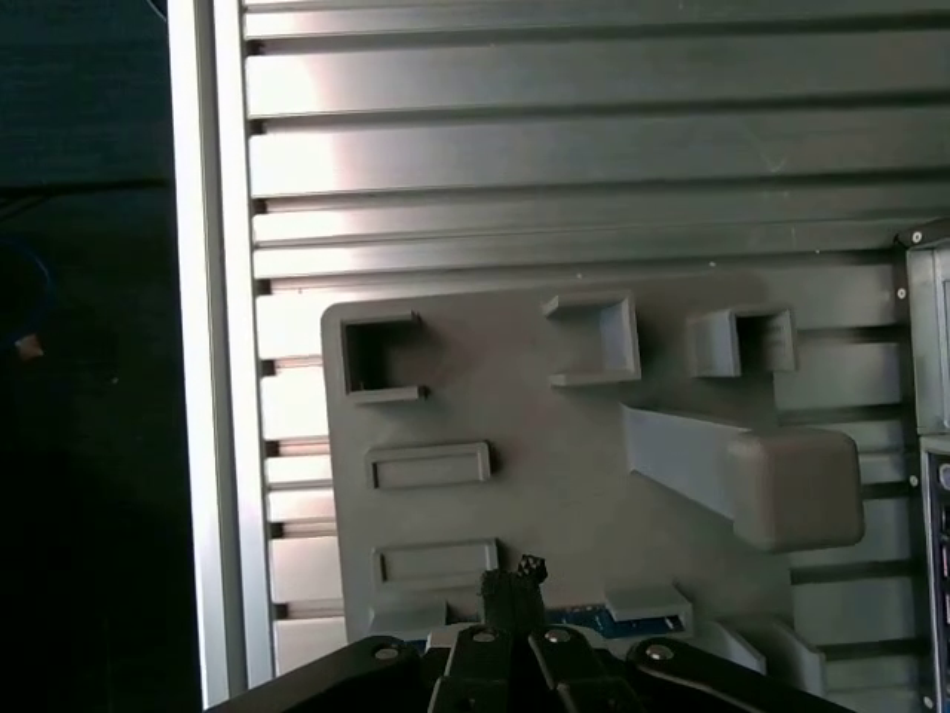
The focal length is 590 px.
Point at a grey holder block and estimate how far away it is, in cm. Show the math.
Location: (736, 352)
Edges: (689, 346), (794, 335)
Span in the image = sqrt((794 - 689)**2 + (346 - 335)**2) = 106 px
True span ~ 4.6 cm
Depth = focal length * true span / span in the image = 590 * 4.6 / 106 = 25.6 cm
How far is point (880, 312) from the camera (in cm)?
29.5
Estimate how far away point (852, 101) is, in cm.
29.6
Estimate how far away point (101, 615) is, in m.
1.097
